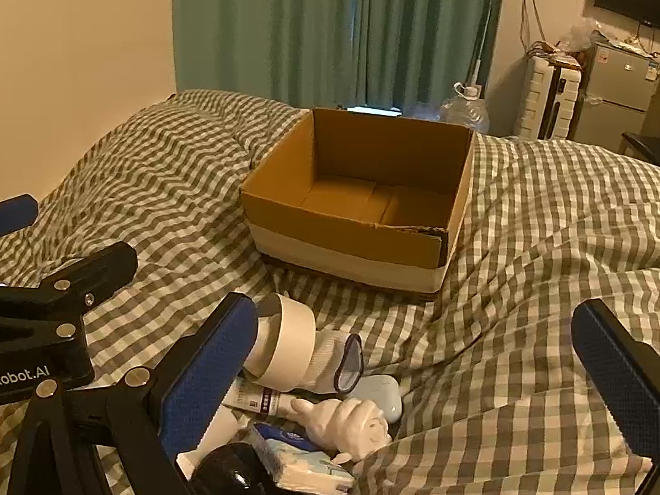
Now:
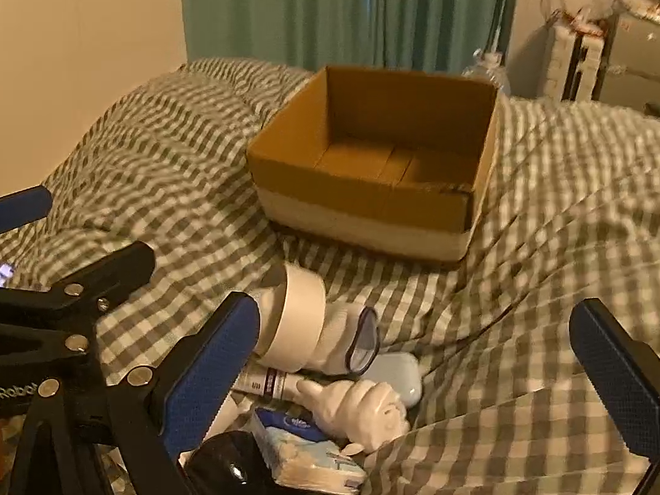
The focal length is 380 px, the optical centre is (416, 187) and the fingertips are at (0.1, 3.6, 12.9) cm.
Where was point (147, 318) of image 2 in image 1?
[149, 339]
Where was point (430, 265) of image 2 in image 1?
[409, 297]
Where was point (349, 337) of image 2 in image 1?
[336, 360]
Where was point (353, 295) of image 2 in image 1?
[339, 323]
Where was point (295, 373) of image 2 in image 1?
[288, 393]
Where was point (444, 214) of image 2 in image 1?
[421, 251]
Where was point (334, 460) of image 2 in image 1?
[326, 467]
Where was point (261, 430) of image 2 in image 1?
[261, 441]
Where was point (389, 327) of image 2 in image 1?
[372, 353]
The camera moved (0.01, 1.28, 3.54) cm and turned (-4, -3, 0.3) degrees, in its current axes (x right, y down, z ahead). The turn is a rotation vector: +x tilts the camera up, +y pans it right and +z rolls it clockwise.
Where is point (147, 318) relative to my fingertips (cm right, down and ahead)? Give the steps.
Match in image 1: (149, 339)
Lens distortion: large, but it has little effect on this depth
Without the rotation = (149, 339) rotated by (4, 3, -0.3) degrees = (184, 306)
Shift in x = 184 - 147 = 37 px
Pixels from centre = 184 - 416 = -232 px
Depth = (focal length * move right - pixels from centre * move ahead) / shift = (380 * 0.01 - (-232) * 3.54) / 37 = (3.8 - (-821.28)) / 37 = 825.08 / 37 = 22.3 cm
Right of the camera ≈ -20.5 cm
Down from the camera ≈ 10.0 cm
From the fingertips = (right, down, depth) - fingertips = (-20.5, 10.0, 22.3) - (0.1, 3.6, 12.9) = (-20.6, 6.4, 9.4) cm
Between the fingers? no
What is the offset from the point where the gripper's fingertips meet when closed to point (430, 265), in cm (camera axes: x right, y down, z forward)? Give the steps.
Match in image 1: (409, 297)
Lens distortion: small
Without the rotation = (409, 297) rotated by (4, 3, -0.3) degrees = (429, 269)
Shift in y = 269 - 265 = 4 px, too small to triangulate
Depth ≈ 37.1 cm
Right of the camera ≈ 1.4 cm
Down from the camera ≈ 7.8 cm
From the fingertips = (right, down, depth) - fingertips = (1.4, 7.8, 37.1) - (0.1, 3.6, 12.9) = (1.3, 4.2, 24.2) cm
Between the fingers? no
